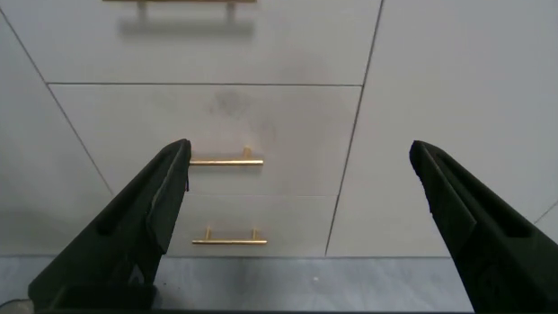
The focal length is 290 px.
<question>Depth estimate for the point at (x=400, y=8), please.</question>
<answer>32.1 centimetres.</answer>
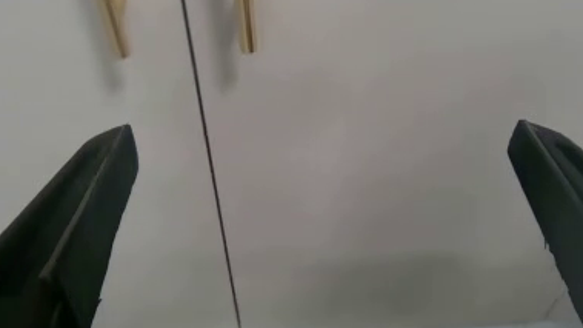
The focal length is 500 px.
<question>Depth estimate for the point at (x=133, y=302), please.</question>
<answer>55.7 centimetres.</answer>
